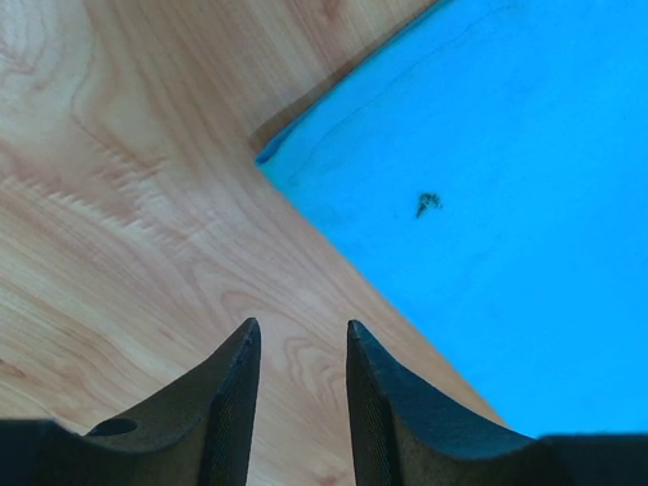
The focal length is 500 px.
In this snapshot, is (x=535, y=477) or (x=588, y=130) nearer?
(x=535, y=477)

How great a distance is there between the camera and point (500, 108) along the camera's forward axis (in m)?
0.197

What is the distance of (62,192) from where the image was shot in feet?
0.513

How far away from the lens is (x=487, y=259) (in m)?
0.241

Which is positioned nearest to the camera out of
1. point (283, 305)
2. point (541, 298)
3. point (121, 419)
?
point (121, 419)

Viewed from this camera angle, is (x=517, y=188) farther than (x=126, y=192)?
Yes

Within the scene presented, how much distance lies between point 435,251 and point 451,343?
0.068 m

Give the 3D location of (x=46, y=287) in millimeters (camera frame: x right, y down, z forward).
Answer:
(-98, 16, 172)

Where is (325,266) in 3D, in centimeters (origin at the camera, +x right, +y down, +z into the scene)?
(0.1, 1.0, 21.1)

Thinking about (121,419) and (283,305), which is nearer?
(121,419)

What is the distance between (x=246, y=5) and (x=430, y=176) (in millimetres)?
96

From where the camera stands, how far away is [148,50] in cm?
14.4

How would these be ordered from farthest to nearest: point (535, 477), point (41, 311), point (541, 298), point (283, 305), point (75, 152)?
point (541, 298) > point (283, 305) > point (41, 311) > point (75, 152) > point (535, 477)

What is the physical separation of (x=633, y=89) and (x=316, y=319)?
165 mm

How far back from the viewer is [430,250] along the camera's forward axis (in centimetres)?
22.5

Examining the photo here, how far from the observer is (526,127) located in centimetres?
20.6

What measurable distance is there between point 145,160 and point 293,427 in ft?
0.551

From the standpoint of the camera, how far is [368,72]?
0.555 ft

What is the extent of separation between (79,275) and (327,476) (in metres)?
0.205

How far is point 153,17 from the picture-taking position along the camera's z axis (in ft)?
0.460

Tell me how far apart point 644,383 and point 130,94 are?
0.404 meters

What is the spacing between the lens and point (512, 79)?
0.191m

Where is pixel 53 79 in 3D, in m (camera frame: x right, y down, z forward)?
(-0.076, -0.046, 0.139)
